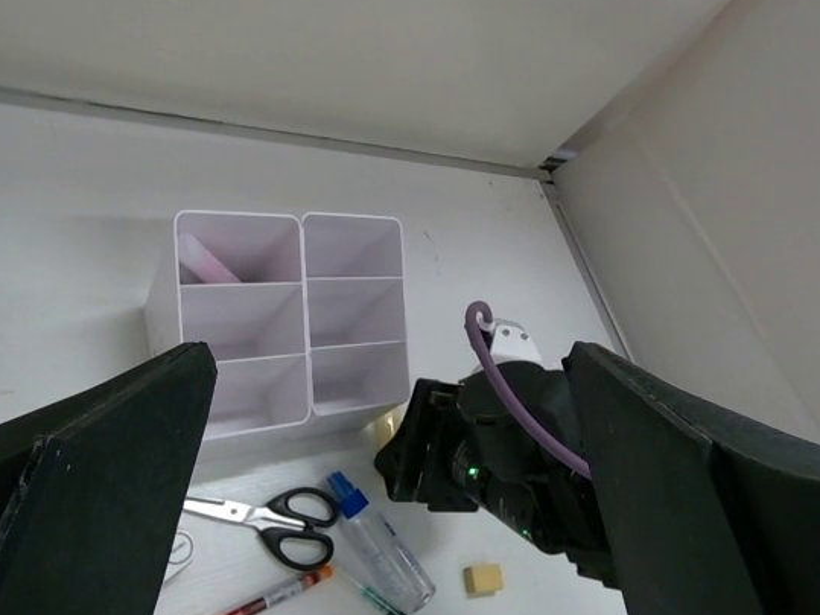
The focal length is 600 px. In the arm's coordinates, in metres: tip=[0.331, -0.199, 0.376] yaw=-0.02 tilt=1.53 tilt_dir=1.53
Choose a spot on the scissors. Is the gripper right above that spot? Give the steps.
Scissors: at (279, 524)
Where the gripper would land: (133, 588)
Error right in the image ~ 0.096 m
Error up in the image ~ 0.055 m
Image right, in the arm's axes = (cos(yaw), sin(yaw)) = (cos(-0.02), sin(-0.02)) = (1.000, -0.020)
Image up, in the arm's axes = (-sin(yaw), cos(yaw)) = (0.020, 1.000)
Move = error right * image right + error up * image up = 0.096 * (1.000, -0.020) + 0.055 * (0.020, 1.000) = (0.097, 0.053) m
New position = tip + move = (0.331, -0.199) + (0.097, 0.053) = (0.428, -0.146) m
Length of the move = sqrt(0.097**2 + 0.053**2) = 0.111 m
Lined up (within 0.02 m)? 0.111 >= 0.02, so no
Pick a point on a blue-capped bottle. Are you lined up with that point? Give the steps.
Blue-capped bottle: at (397, 571)
Where the gripper would land: (133, 588)
Error right in the image ~ 0.197 m
Error up in the image ~ 0.028 m
Image right, in the arm's axes = (cos(yaw), sin(yaw)) = (cos(-0.02), sin(-0.02)) = (1.000, -0.020)
Image up, in the arm's axes = (-sin(yaw), cos(yaw)) = (0.020, 1.000)
Move = error right * image right + error up * image up = 0.197 * (1.000, -0.020) + 0.028 * (0.020, 1.000) = (0.198, 0.024) m
New position = tip + move = (0.331, -0.199) + (0.198, 0.024) = (0.529, -0.175) m
Length of the move = sqrt(0.198**2 + 0.024**2) = 0.199 m
Lined up (within 0.02 m)? 0.199 >= 0.02, so no
